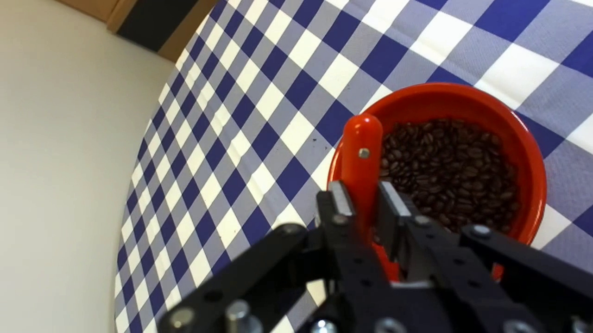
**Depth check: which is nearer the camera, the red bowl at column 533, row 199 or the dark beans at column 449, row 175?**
the red bowl

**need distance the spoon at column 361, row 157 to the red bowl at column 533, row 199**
14.1 cm

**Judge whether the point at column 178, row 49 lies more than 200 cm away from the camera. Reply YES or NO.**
NO

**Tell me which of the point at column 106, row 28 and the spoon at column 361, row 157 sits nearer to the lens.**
the spoon at column 361, row 157

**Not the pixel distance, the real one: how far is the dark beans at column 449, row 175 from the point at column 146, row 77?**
121.0 cm

